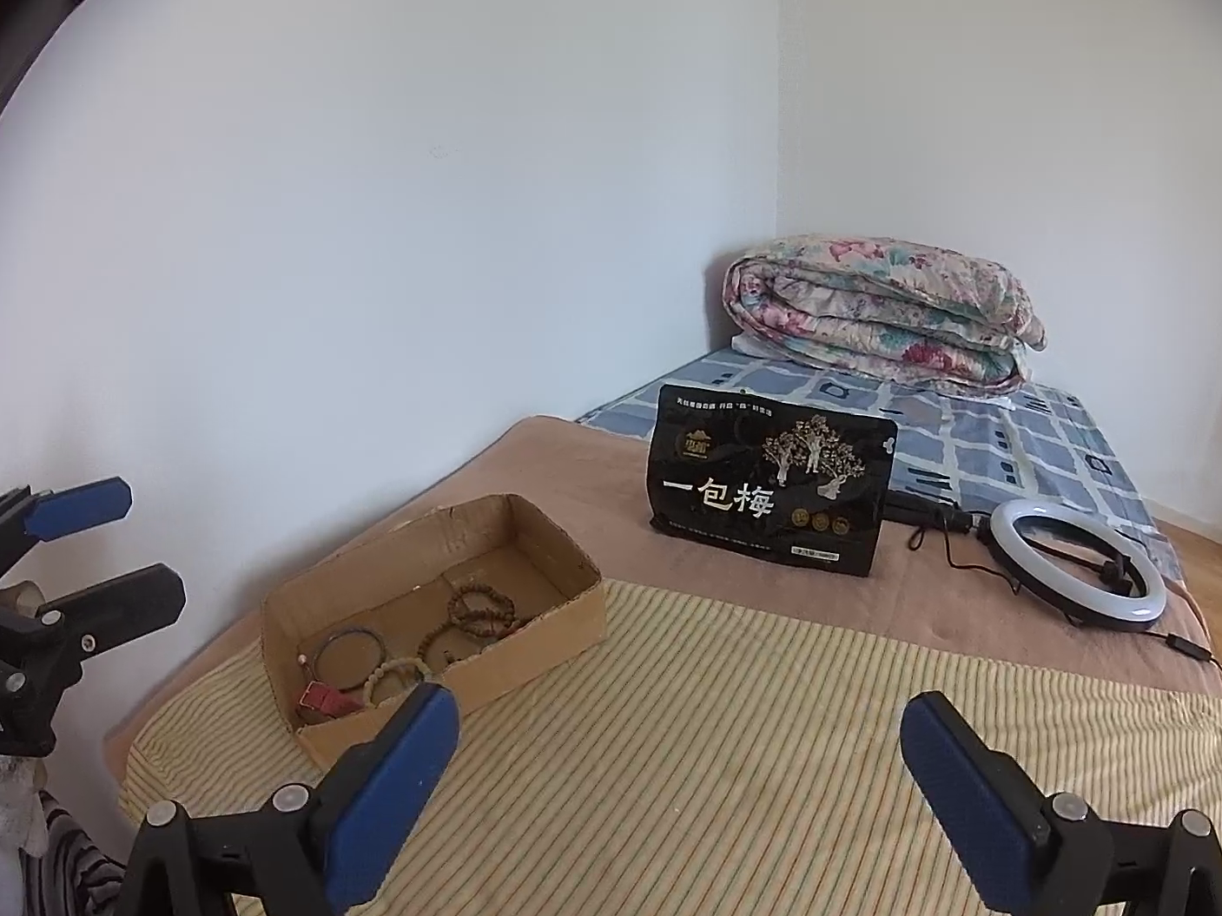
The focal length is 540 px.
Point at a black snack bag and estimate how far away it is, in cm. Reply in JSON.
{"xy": [755, 475], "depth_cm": 50.9}
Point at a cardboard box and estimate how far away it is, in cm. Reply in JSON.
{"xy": [393, 585], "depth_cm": 43.7}
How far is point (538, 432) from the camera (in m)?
0.74
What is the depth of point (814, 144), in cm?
126.8
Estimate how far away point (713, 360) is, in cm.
118.7
